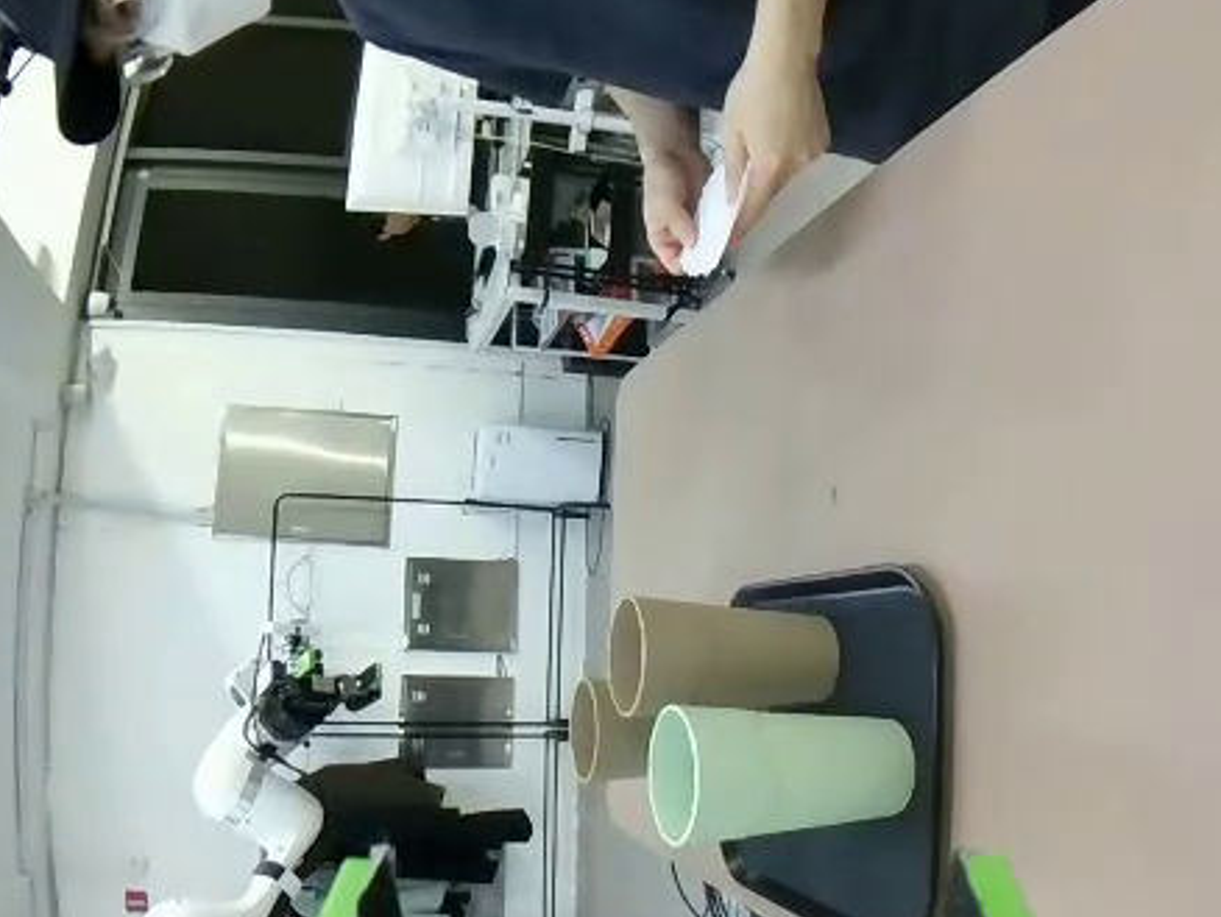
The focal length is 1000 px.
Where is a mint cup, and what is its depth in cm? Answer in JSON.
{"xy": [734, 773], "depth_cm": 57.9}
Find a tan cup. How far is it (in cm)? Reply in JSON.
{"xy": [678, 650], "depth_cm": 68.1}
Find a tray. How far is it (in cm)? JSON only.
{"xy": [865, 879], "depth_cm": 67.9}
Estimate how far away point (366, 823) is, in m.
4.071
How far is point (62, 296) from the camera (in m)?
3.936
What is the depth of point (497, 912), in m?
4.526
